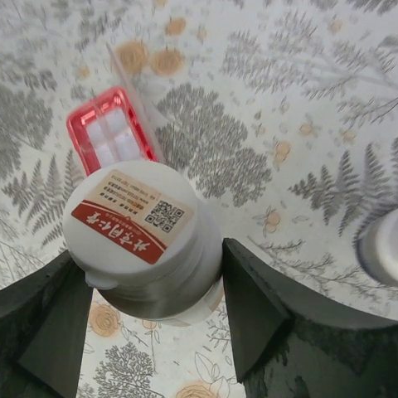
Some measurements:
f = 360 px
Which one is more distant from the lens: the spot at x=385, y=334 or the white bottle near x=144, y=240?
The white bottle near x=144, y=240.
Distance from camera to the spot at x=281, y=240: does it exceed 20 centimetres? Write 1 for yes and 0 for no.
1
Which is closest to the camera between the spot at x=328, y=81 and the spot at x=37, y=125?
The spot at x=328, y=81.
At what distance from the camera does the spot at x=67, y=74 appear? Report lengths in cm. Round it. Write numbers in words.
Thirty-seven centimetres.
